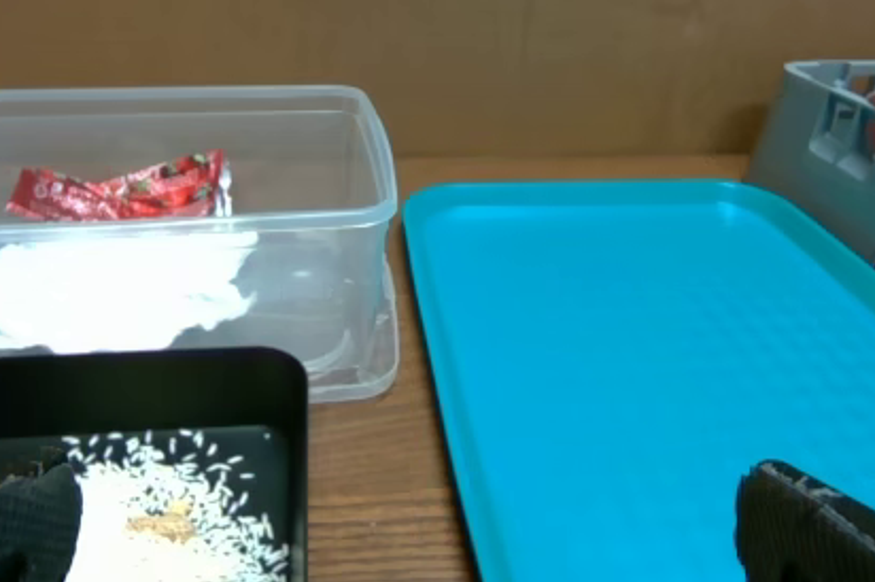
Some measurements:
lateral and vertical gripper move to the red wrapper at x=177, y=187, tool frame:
15.3 centimeters left, then 9.3 centimeters down
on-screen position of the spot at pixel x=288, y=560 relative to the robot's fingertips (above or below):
below
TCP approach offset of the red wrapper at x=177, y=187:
34.9 centimeters
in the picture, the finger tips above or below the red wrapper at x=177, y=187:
below
